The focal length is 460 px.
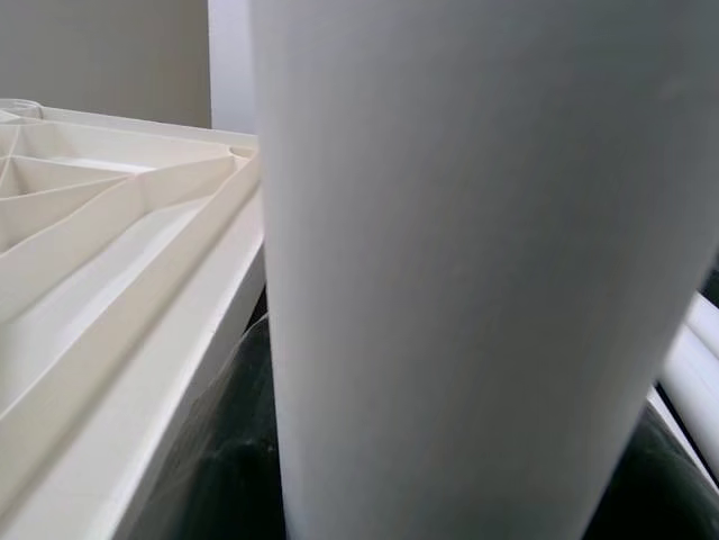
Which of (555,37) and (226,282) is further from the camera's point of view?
(226,282)

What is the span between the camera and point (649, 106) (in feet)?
0.135

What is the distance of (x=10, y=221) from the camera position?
0.284 meters

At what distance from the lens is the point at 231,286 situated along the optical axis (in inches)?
10.42

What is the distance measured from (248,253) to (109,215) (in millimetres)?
112

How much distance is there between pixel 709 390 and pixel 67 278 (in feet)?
1.123

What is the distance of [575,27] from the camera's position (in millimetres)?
39

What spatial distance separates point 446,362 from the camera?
0.168 ft

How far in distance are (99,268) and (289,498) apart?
0.877 feet

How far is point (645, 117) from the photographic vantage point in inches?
1.63

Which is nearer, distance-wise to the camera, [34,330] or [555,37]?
[555,37]

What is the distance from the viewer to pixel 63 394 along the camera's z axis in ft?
0.574

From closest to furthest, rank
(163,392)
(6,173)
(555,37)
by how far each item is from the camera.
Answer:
1. (555,37)
2. (163,392)
3. (6,173)

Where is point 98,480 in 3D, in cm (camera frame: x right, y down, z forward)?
(-8.3, 6.9, 14.3)

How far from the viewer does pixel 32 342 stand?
21.6cm

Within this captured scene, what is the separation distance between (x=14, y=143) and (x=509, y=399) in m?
0.522

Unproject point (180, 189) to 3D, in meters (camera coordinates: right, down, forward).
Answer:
(-0.153, -0.063, 0.385)

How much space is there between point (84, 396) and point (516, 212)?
7.57 inches

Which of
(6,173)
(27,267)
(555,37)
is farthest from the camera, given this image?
(6,173)

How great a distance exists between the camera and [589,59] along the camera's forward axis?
0.040m

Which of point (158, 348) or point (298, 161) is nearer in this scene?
point (298, 161)

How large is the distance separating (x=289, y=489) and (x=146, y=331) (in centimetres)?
18.8

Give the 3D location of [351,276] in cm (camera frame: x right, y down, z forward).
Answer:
(-0.1, 0.1, 5.1)
